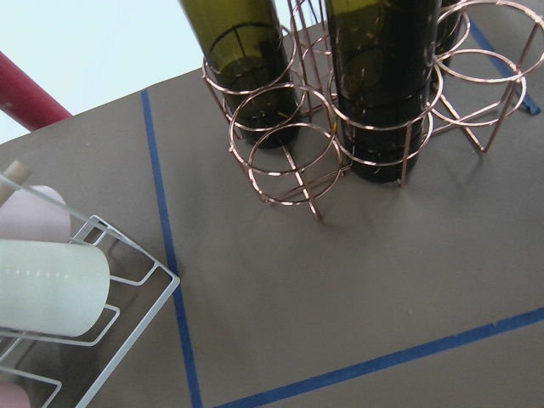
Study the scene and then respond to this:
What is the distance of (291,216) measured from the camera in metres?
0.404

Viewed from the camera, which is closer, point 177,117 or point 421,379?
point 421,379

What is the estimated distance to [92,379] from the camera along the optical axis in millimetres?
381

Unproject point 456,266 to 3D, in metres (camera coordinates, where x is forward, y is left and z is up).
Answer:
(0.351, -0.164, -0.053)

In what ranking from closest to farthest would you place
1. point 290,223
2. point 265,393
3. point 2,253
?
point 2,253 → point 265,393 → point 290,223

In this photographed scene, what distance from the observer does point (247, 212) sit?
0.417 m

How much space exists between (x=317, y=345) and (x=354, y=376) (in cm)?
3.9

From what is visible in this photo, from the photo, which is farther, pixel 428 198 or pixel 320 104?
pixel 320 104

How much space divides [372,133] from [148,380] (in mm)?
302

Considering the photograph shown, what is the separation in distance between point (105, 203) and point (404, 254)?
1.093 feet

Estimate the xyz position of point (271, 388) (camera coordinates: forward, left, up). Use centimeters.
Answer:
(34.5, 0.1, -15.9)

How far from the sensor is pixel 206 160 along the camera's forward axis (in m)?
0.455

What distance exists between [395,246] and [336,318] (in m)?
0.086

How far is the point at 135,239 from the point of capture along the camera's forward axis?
43.4 centimetres

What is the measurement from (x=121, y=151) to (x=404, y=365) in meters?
0.391

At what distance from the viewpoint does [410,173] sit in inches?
15.55

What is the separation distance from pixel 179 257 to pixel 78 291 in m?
0.126

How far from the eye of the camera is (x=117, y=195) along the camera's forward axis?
1.513ft

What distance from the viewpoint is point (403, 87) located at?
281 millimetres

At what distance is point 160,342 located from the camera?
0.382 metres

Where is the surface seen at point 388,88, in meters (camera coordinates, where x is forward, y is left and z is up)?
(0.282, -0.082, 0.084)

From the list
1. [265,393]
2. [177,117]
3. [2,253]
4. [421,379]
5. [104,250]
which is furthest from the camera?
[177,117]

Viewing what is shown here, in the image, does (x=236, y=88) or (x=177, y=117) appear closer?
(x=236, y=88)
